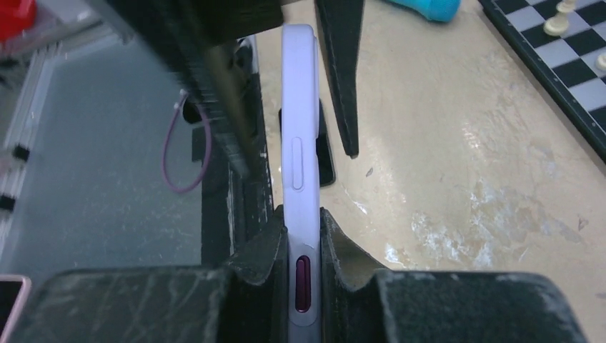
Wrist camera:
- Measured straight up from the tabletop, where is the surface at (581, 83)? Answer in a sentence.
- The surface at (581, 83) is 22 mm above the tabletop.
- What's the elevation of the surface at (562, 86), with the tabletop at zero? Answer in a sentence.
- The surface at (562, 86) is 22 mm above the tabletop.
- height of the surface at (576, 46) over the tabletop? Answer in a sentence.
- Relative to the tabletop, the height of the surface at (576, 46) is 23 mm.
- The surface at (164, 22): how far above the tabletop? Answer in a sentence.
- Relative to the tabletop, the height of the surface at (164, 22) is 328 mm.
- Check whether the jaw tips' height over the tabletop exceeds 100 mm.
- Yes
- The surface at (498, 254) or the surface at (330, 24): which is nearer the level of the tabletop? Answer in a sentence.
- The one that's lower is the surface at (498, 254).
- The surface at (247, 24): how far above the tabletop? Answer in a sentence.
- The surface at (247, 24) is 288 mm above the tabletop.
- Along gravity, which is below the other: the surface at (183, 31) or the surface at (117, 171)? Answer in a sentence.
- The one that's lower is the surface at (117, 171).
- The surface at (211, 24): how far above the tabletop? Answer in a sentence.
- The surface at (211, 24) is 298 mm above the tabletop.
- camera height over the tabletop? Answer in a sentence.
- The camera is 388 mm above the tabletop.
